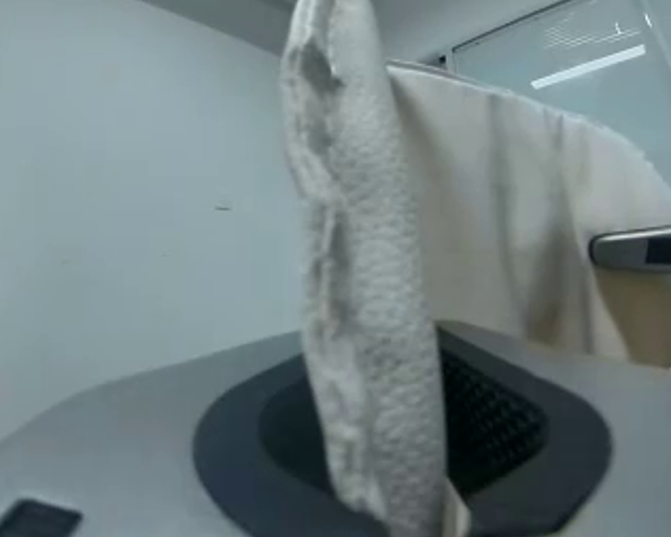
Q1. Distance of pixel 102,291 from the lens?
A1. 1.51m

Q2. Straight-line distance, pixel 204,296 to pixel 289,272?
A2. 0.55m

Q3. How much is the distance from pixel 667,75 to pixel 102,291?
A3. 2.88m

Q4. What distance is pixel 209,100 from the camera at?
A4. 1.72m

